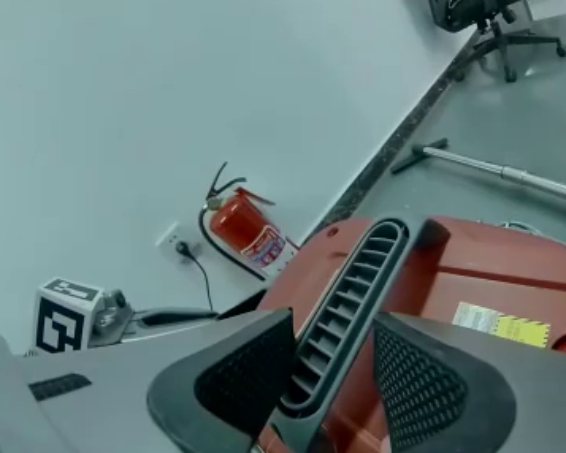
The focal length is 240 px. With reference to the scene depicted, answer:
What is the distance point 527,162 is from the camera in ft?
1.51

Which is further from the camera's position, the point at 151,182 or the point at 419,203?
the point at 419,203

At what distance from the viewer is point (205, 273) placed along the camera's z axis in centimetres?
70.8

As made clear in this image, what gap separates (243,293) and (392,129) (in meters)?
0.88

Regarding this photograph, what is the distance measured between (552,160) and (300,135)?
0.80 metres

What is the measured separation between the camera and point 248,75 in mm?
643

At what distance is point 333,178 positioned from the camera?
842 mm

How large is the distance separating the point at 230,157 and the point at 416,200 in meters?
0.61

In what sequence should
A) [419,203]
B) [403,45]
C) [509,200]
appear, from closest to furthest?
[509,200] < [419,203] < [403,45]

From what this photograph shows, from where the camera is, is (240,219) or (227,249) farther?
(227,249)

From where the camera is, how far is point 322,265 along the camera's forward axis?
15.9 centimetres

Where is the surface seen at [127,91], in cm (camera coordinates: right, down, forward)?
(-42.4, -33.5, 53.3)

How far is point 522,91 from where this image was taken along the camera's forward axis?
594mm

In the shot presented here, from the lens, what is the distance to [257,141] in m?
0.70

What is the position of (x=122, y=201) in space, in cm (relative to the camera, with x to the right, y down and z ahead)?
(-42.3, -5.3, 59.2)

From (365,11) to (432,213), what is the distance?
901mm

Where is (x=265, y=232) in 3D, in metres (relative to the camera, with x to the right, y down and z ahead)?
(-0.045, 0.015, 0.627)

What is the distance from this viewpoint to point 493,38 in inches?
28.26

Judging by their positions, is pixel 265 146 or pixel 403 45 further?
pixel 403 45

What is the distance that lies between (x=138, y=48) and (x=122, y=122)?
0.21m

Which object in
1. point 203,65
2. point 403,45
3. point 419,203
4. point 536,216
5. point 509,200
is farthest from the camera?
point 403,45

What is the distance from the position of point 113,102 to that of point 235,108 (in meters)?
0.33

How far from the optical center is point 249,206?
2.007ft
